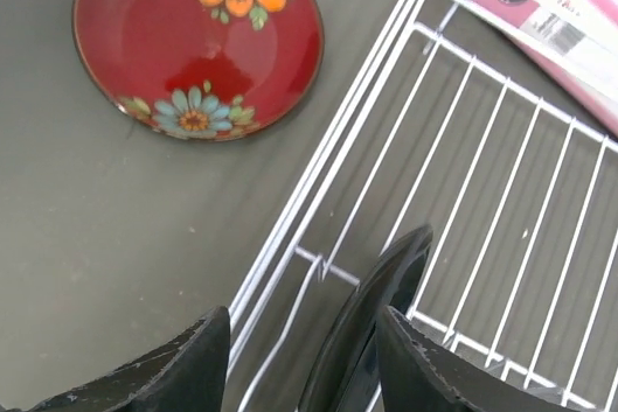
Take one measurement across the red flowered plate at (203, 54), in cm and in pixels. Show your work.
Real span ≈ 15.1 cm
Edge pixels: (81, 54), (321, 54)
Span in the image = 321 - 81 = 240 px
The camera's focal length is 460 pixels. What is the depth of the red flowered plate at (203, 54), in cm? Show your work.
Distance from the camera = focal length × real span / span in the image = 460 × 15.1 / 240 = 28.9 cm
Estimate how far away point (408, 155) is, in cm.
32.8
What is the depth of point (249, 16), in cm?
31.4
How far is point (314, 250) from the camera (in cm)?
30.2
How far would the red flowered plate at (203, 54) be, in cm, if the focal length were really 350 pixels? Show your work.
Distance from the camera = focal length × real span / span in the image = 350 × 15.1 / 240 = 22.0 cm
